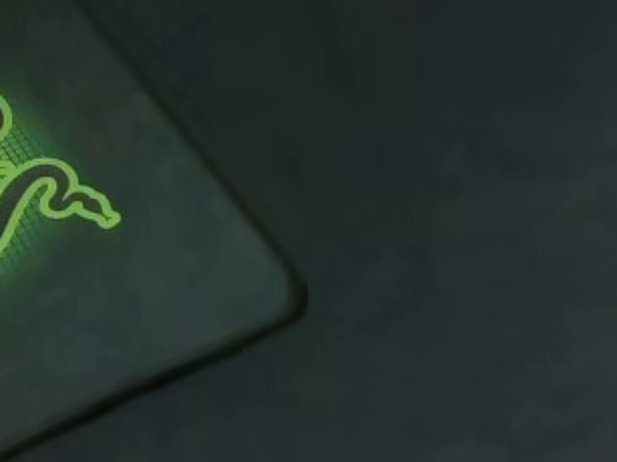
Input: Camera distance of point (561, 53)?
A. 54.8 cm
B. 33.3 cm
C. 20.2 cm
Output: A. 54.8 cm
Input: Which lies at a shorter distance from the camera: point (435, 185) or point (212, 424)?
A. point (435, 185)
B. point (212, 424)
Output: B. point (212, 424)
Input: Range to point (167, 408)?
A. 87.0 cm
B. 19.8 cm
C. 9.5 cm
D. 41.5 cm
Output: D. 41.5 cm
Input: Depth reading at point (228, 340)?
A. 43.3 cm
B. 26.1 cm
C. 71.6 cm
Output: A. 43.3 cm
